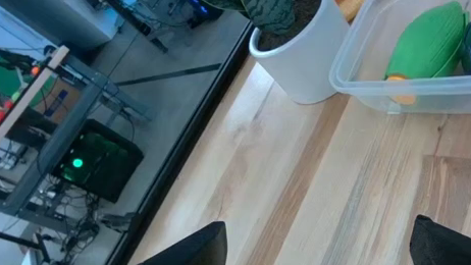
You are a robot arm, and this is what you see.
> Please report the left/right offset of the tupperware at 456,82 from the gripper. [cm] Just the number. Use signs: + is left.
-9.3
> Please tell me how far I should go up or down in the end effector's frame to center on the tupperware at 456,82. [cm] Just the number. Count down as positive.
-4.2
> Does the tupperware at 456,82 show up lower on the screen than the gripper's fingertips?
no
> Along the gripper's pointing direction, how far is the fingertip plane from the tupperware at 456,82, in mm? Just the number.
110
